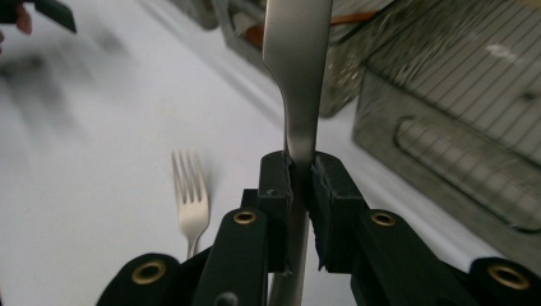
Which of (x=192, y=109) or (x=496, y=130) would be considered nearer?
(x=496, y=130)

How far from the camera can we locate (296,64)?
8.0cm

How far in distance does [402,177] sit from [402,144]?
30 mm

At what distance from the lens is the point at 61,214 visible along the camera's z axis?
22.1 centimetres

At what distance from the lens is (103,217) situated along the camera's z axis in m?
0.21

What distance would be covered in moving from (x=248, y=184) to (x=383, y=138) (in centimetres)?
10.2

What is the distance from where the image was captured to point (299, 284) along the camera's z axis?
0.305ft

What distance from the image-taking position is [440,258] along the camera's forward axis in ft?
0.55

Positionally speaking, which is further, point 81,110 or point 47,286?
point 81,110

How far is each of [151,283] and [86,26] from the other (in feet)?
1.37

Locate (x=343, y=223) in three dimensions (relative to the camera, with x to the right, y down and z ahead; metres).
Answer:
(0.018, 0.018, 0.069)

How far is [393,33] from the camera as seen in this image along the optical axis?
206 millimetres

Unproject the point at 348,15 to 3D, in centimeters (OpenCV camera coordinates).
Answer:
(8.0, -13.9, 28.1)

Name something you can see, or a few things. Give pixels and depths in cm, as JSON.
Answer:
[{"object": "knife", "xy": [297, 63], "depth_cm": 8.0}]

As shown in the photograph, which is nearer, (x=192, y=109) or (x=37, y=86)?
(x=192, y=109)

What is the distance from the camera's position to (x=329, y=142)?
218mm

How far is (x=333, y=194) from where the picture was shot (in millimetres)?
69

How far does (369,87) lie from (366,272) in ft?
0.42
